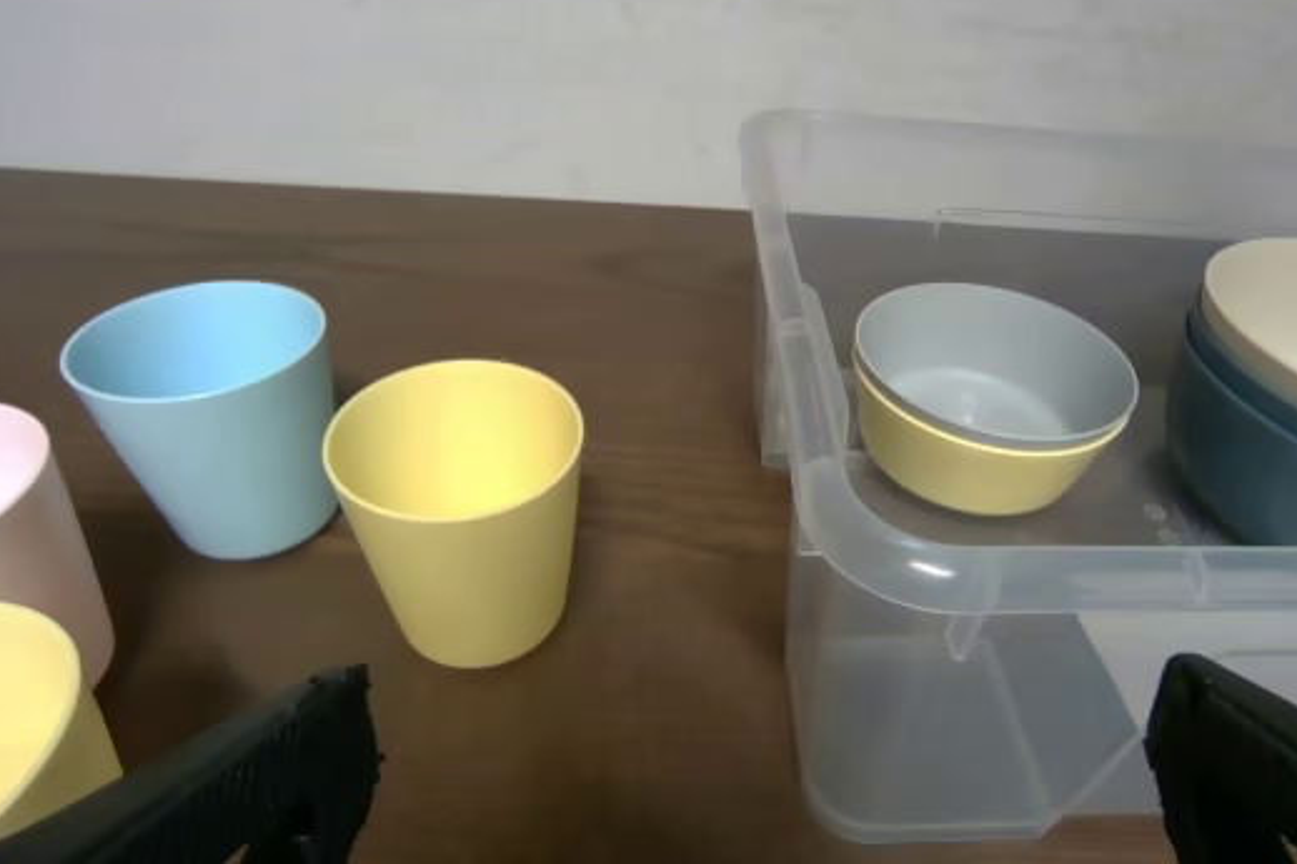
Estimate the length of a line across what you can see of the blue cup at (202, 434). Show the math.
True size ≈ 10.2 cm
Opposite edges: (186, 287), (216, 556)
Size in the image = √((216 - 186)² + (556 - 287)²) = 271 px
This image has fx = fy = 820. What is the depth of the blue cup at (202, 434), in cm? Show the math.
Depth = focal length · true size / size in the image = 820 · 10.2 / 271 = 30.9 cm
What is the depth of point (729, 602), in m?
0.312
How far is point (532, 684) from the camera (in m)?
0.277
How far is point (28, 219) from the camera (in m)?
0.523
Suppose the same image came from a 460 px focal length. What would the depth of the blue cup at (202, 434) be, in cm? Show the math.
Depth = focal length · true size / size in the image = 460 · 10.2 / 271 = 17.3 cm
